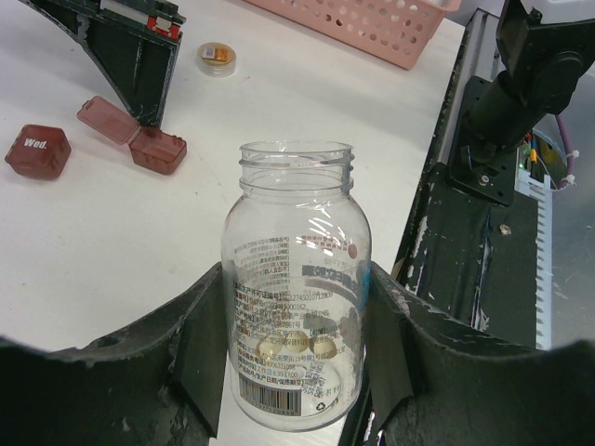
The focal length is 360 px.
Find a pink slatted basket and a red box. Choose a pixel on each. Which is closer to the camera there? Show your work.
Pink slatted basket: pixel (393, 30), depth ≈ 41.5 cm
Red box: pixel (38, 155), depth ≈ 25.7 cm
Depths: 25.7 < 41.5
Closer: red box
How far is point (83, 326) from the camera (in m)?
0.23
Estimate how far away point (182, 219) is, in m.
0.28
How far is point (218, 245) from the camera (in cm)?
27.5
